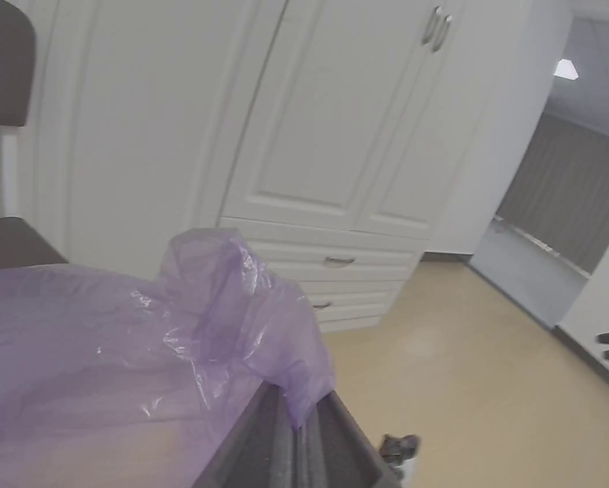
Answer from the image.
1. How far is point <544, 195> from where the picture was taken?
about 5239 millimetres
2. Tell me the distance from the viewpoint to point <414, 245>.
about 1073 millimetres
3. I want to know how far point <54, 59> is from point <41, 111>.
about 96 millimetres
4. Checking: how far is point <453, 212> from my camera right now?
about 2045 millimetres
